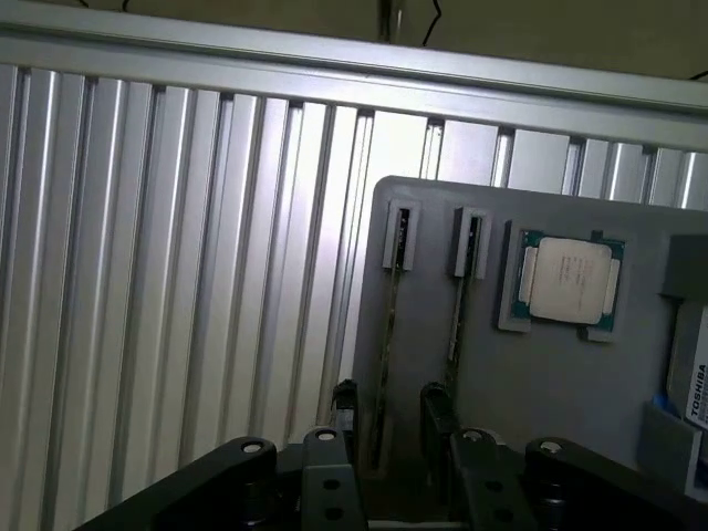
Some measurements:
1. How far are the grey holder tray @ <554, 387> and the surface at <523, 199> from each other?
10 centimeters.
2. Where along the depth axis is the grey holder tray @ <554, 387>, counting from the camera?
24 centimeters.
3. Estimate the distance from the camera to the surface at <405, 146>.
24 centimeters.
